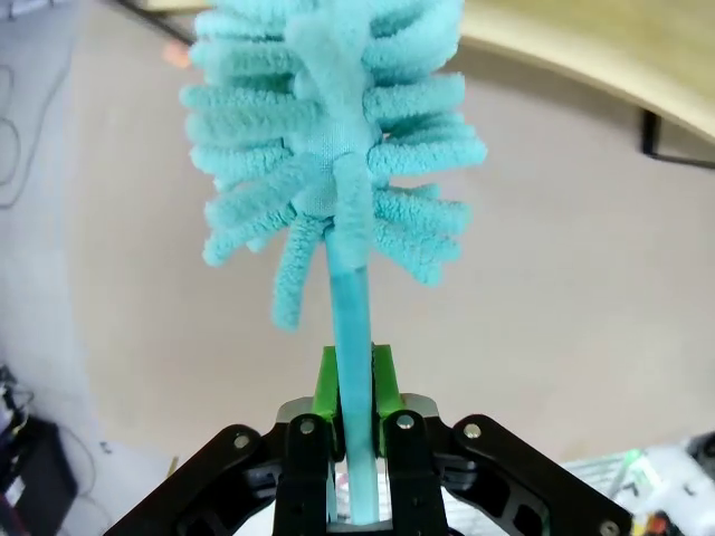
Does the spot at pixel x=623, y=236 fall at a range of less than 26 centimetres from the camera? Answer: nope
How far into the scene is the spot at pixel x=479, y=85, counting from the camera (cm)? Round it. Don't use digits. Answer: thirty centimetres
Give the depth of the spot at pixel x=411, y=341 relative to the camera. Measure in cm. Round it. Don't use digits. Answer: thirty-seven centimetres
